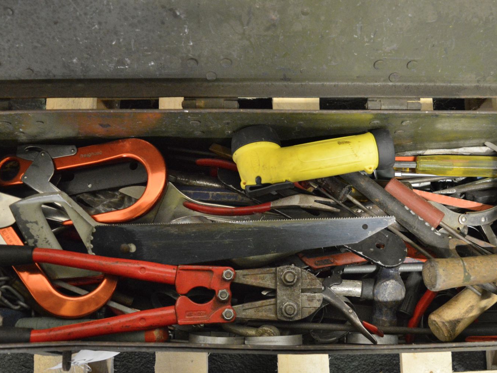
Estimate the actual length of the red handled pliers at (268, 205). (in cm) Number only.

20.0

